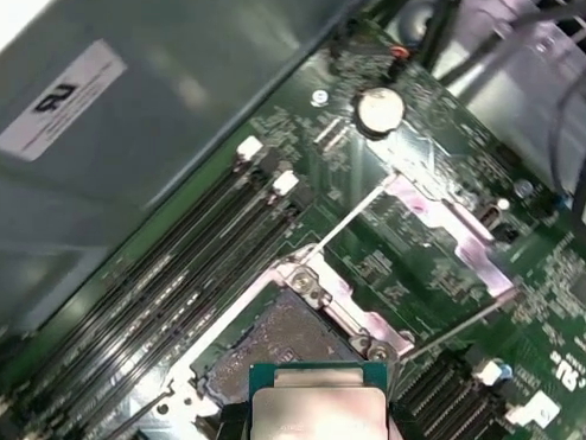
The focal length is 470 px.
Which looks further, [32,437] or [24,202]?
[32,437]

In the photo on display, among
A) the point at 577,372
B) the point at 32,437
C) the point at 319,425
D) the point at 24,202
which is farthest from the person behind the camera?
the point at 577,372

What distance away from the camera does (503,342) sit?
0.684 ft

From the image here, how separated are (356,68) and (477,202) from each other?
0.081 m

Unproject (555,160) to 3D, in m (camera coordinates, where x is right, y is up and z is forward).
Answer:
(0.124, 0.028, 0.223)

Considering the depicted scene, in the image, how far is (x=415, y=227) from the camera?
8.29 inches

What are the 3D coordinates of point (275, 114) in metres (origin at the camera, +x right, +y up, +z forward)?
(-0.008, 0.047, 0.212)

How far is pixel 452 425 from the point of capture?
199mm

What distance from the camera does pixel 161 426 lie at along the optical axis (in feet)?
0.656

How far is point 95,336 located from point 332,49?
0.540ft

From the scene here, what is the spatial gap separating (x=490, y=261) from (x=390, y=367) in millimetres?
65

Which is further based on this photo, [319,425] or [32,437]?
[32,437]

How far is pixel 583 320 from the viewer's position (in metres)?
0.210

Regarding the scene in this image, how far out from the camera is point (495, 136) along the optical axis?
0.705ft

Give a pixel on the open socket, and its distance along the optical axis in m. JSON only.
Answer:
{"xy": [282, 345], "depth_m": 0.201}

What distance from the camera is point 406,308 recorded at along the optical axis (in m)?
0.208

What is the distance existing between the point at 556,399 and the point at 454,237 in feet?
0.281

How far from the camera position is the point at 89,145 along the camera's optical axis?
4.76 inches
